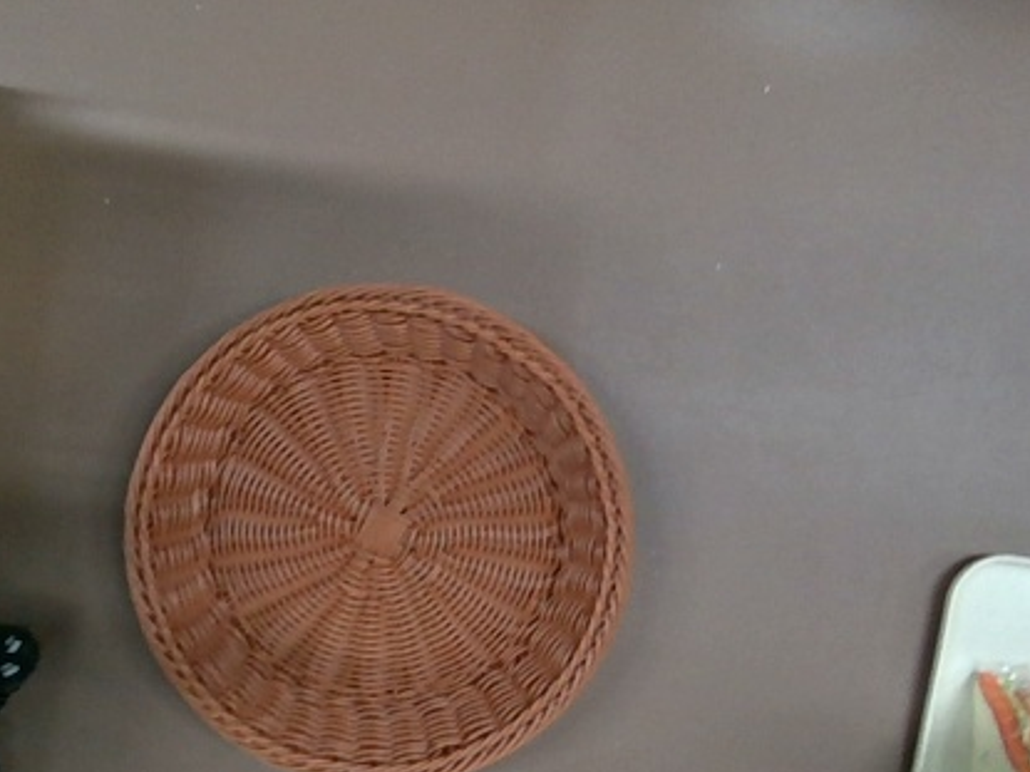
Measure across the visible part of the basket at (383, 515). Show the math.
Physical size ≈ 29.2 cm
Edges: (127, 537), (629, 537)
Size in pixels = 629 - 127 = 502 px
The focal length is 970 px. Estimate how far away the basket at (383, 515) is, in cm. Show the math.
Depth = focal length · physical size / size in pixels = 970 · 29.2 / 502 = 56.4 cm
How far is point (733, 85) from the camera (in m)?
0.60
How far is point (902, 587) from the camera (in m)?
0.62
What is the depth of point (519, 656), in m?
0.59
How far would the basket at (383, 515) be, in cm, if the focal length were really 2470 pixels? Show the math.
Depth = focal length · physical size / size in pixels = 2470 · 29.2 / 502 = 143.7 cm
